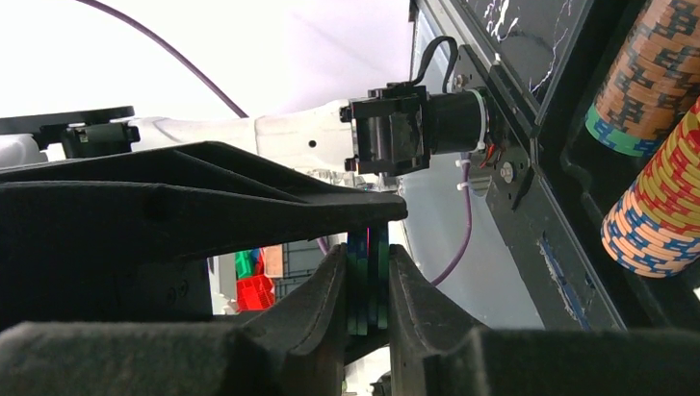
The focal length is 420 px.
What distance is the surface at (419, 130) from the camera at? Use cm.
39 centimetres
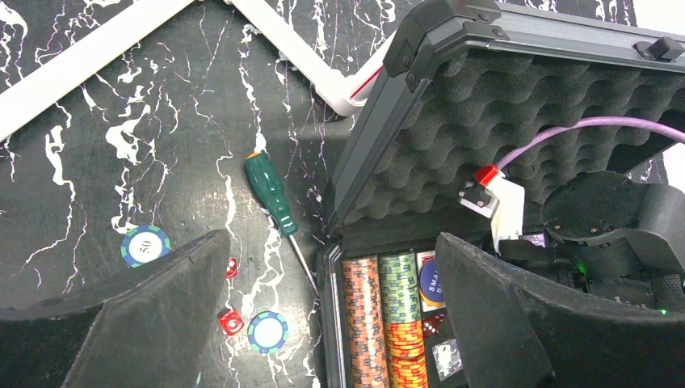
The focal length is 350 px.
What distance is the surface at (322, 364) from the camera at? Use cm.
36 centimetres
